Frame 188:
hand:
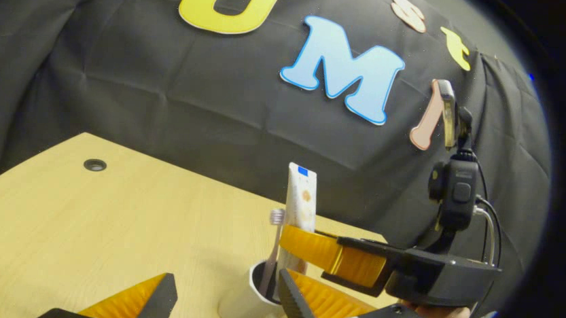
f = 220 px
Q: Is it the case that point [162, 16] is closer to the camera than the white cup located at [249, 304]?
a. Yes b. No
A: b
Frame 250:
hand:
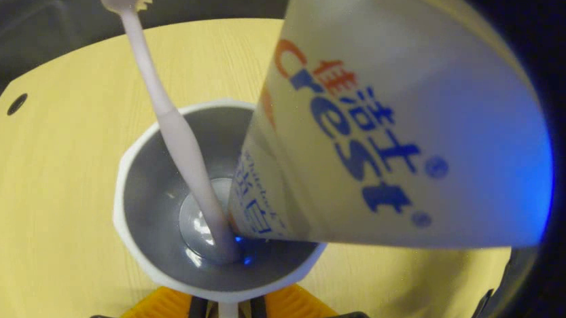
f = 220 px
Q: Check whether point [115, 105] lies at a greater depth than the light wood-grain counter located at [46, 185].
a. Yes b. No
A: a
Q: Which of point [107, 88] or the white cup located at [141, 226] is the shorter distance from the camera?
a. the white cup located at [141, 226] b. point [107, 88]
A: a
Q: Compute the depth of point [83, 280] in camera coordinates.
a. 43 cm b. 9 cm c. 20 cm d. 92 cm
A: b
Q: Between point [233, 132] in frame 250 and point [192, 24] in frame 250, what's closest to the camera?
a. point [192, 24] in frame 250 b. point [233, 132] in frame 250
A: b
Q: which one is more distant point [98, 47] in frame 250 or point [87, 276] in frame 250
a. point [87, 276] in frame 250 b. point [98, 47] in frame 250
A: b
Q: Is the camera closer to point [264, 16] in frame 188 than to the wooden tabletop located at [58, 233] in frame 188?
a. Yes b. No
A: b
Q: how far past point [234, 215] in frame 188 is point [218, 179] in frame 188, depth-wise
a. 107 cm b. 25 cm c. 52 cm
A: b
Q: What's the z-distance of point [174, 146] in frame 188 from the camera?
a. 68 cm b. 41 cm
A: a
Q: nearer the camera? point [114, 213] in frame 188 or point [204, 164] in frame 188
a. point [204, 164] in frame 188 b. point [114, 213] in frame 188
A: b
